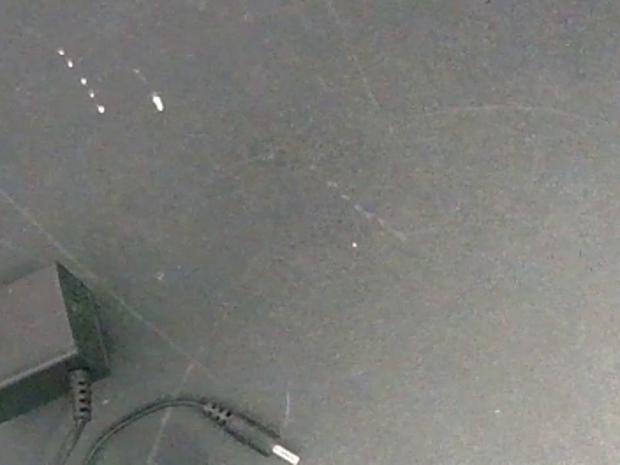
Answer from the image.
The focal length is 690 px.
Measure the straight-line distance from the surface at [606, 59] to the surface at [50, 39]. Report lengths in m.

0.193 m.

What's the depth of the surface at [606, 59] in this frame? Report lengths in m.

0.239 m.

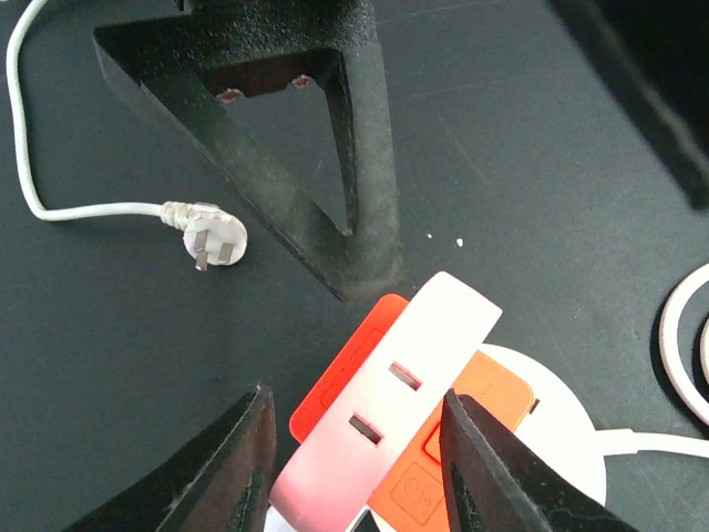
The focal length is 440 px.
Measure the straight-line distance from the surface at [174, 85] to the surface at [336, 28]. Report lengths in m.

0.042 m.

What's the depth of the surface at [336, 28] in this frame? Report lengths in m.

0.105 m.

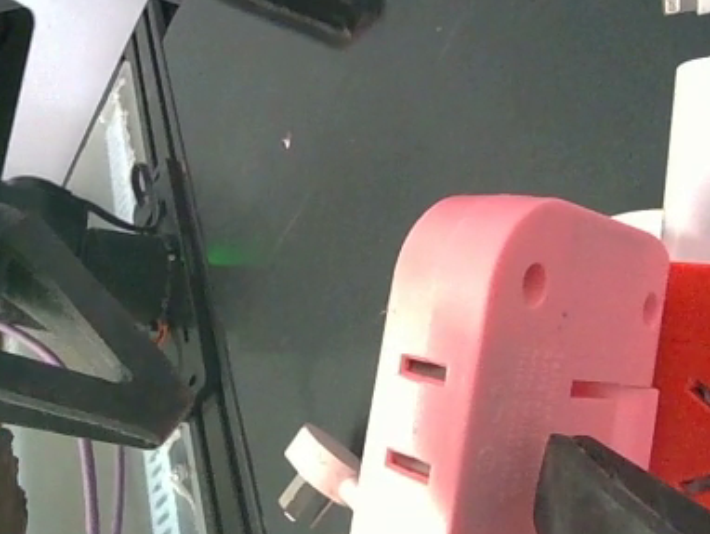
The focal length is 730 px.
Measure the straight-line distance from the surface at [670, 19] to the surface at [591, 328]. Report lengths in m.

0.167 m.

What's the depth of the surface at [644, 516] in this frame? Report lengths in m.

0.075 m.

